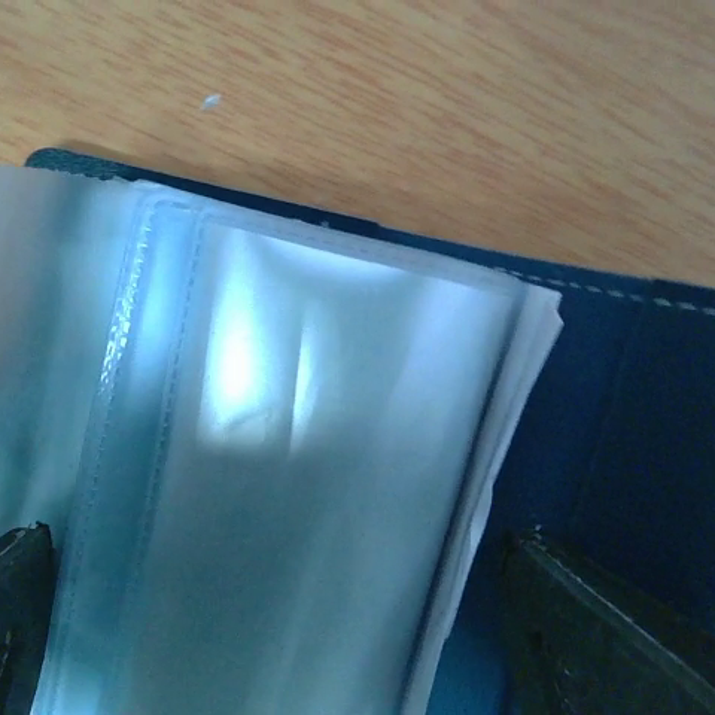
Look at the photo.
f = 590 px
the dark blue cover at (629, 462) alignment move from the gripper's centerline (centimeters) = 6.0 right, 1.3 up
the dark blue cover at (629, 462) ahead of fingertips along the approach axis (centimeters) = 1.0
